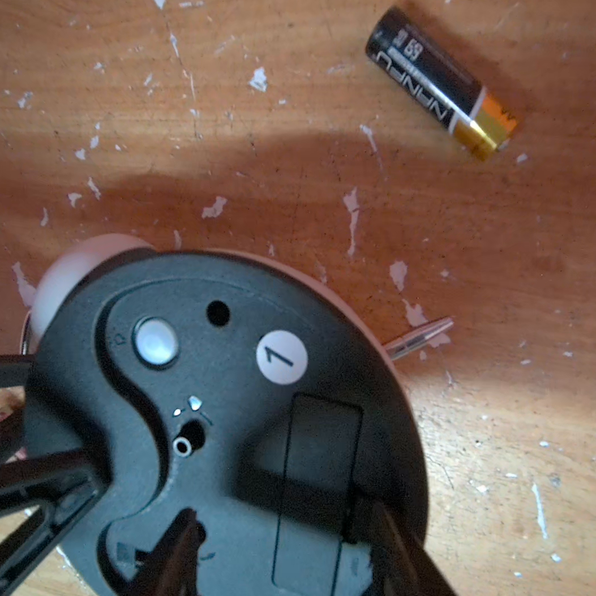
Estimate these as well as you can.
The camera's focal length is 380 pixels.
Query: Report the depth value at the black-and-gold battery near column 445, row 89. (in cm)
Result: 11 cm
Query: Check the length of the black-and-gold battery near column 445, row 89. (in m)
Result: 0.05 m
